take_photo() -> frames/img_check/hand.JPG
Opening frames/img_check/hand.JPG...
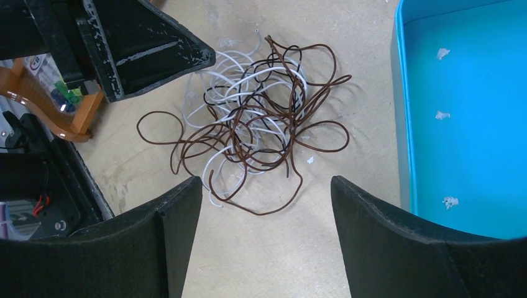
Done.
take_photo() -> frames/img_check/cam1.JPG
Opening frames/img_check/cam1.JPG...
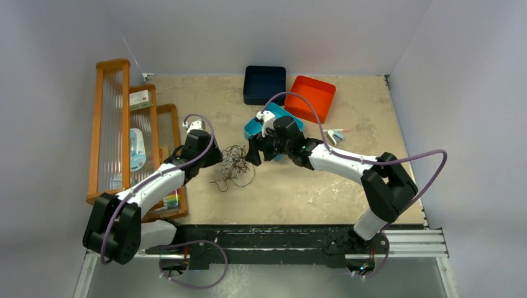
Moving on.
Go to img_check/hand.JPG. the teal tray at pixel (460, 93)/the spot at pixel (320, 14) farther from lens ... The spot at pixel (320, 14).
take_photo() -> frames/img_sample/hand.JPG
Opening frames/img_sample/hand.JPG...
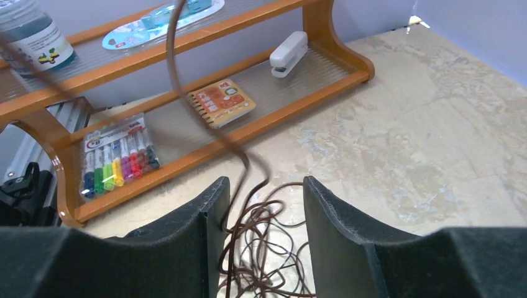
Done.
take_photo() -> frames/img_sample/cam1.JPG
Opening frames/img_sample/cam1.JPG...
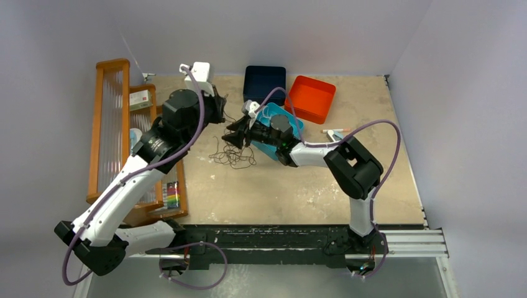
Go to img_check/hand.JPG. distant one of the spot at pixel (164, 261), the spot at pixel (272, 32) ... The spot at pixel (272, 32).
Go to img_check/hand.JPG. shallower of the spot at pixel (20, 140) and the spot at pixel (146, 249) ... The spot at pixel (146, 249).
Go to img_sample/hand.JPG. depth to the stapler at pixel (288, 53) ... 45.9 cm.
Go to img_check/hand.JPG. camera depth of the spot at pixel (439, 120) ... 21.1 cm.
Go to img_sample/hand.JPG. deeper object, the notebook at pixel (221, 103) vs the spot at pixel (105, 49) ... The notebook at pixel (221, 103).
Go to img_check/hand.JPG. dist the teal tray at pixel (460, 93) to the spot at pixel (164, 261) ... 23.2 cm.
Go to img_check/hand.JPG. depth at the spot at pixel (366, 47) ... 23.6 cm.
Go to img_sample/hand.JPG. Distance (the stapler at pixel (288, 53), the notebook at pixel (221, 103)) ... 14.4 cm.
